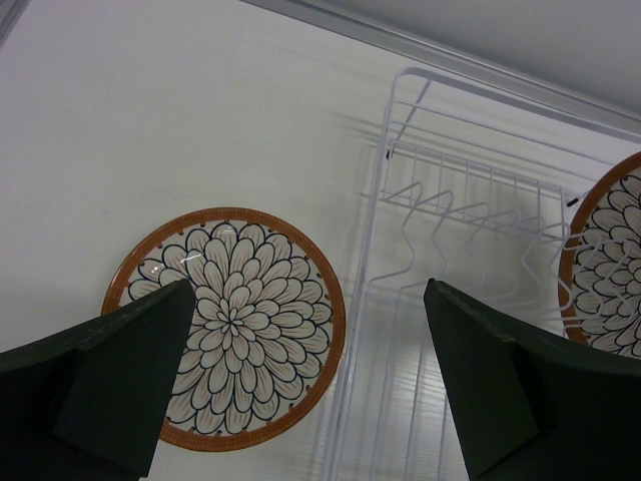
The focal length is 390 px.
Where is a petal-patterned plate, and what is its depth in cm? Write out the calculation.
Location: (263, 348)
Opposite edges: (183, 216), (282, 431)
Span in pixels = sqrt((282 - 183)^2 + (431 - 216)^2) = 237 px
Actual span ≈ 20.4 cm
Distance from the camera = focal length * actual span / span in pixels = 390 * 20.4 / 237 = 33.6 cm
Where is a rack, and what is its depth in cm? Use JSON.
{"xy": [475, 195], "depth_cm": 46.0}
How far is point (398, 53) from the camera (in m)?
0.499
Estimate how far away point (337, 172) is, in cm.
43.2
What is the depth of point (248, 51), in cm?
45.4
